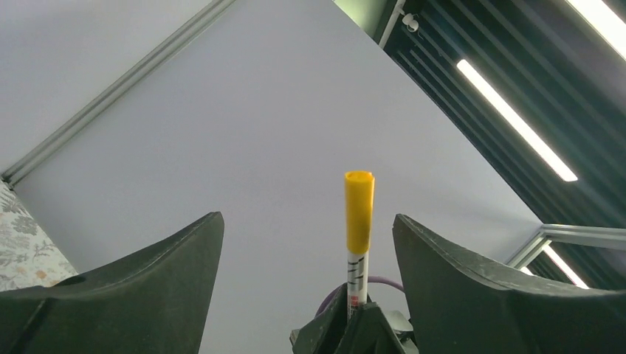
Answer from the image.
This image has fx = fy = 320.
> Side offset from my fingertips to the yellow cap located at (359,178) (m)? Return JSON. Positive means right.
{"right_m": 0.020}
